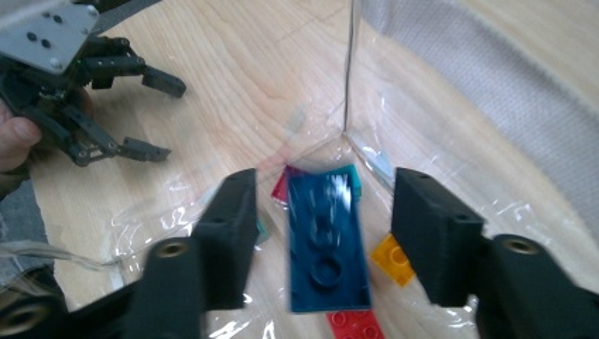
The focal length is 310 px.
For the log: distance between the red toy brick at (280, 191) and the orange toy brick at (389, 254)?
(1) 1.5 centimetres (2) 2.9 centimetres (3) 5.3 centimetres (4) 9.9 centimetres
4
